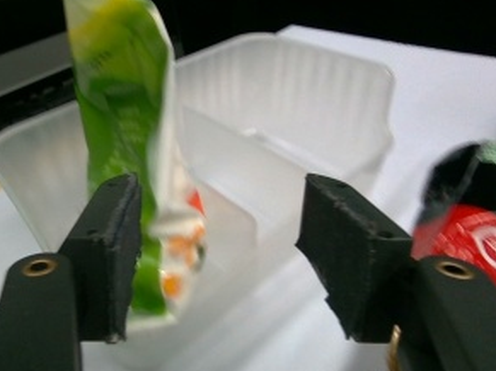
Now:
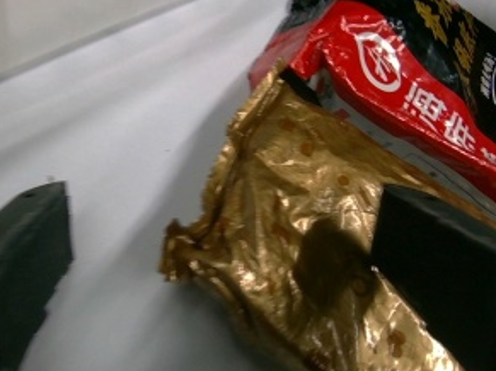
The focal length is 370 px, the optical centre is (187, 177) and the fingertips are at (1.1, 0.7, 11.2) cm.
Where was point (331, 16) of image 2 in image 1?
[450, 221]
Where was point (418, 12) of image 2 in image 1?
out of view
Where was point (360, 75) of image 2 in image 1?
[487, 266]
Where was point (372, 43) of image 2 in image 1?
[490, 236]
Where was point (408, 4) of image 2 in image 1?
out of view
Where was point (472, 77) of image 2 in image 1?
out of view
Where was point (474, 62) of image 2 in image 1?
out of view
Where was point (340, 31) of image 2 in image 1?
[459, 233]
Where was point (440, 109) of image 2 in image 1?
out of view
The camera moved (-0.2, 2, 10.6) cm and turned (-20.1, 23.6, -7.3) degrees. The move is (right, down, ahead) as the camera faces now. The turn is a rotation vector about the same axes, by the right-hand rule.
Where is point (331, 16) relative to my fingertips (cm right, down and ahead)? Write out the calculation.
Match in image 1: (450, 221)
Lens distortion: small
Without the rotation = (450, 221) rotated by (20.1, -23.6, 7.3) degrees = (266, 111)
Disparity in y = 111 - 16 = 95 px
Pixels from centre = 111 - 177 = -66 px
Depth = (focal length × move down - pixels from centre × move ahead) / disparity = (370 × 2 - (-66) × 10.6) / 95 = (740 - (-699.6)) / 95 = 1439.6 / 95 = 15.2 cm
Right of the camera = (x - centre x) × depth / focal length = (331 - 187) × 15.2 / 370 = 5.9 cm
Down from the camera = (y - centre y) × depth / focal length = (16 - 177) × 15.2 / 370 = -6.6 cm
From the fingertips = (right, down, depth) - fingertips = (5.9, -6.6, 15.2) - (1.1, 0.7, 11.2) = (4.8, -7.3, 4.0) cm
Would the fingertips close on that exact spot? no
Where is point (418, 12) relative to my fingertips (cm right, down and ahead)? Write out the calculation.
Match in image 1: out of view, so can't triangulate
Depth by eye ≈ 16.4 cm
Right of the camera ≈ 10.4 cm
Down from the camera ≈ -7.4 cm
From the fingertips = (right, down, depth) - fingertips = (10.4, -7.4, 16.4) - (1.1, 0.7, 11.2) = (9.3, -8.1, 5.2) cm
Would the fingertips close on that exact spot? no
